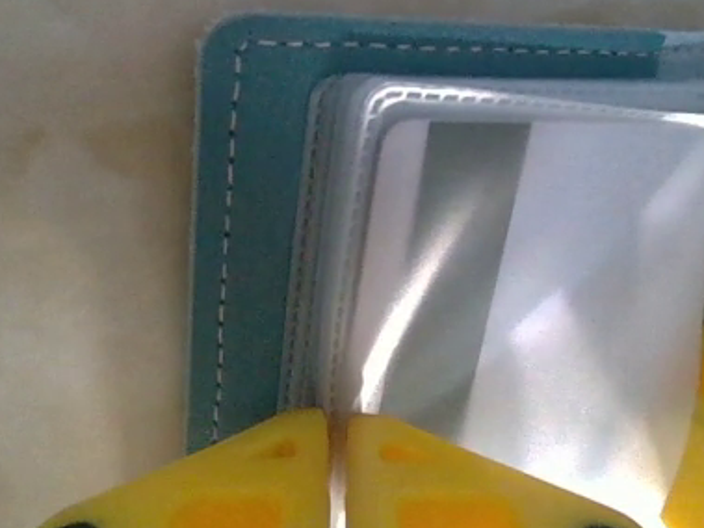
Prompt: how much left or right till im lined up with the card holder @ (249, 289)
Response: Left 1.1 cm

